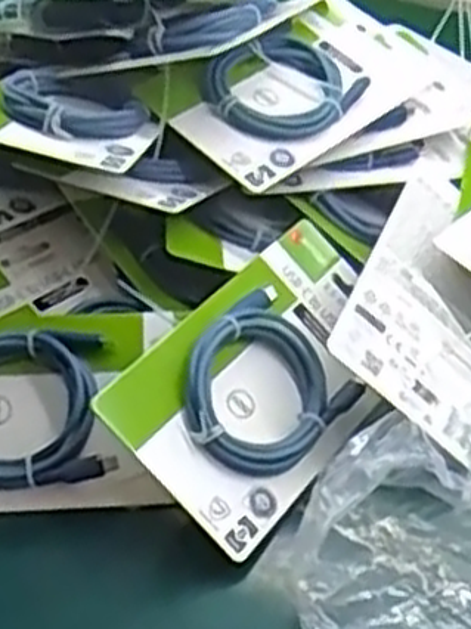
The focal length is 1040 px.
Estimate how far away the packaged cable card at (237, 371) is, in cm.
52.3
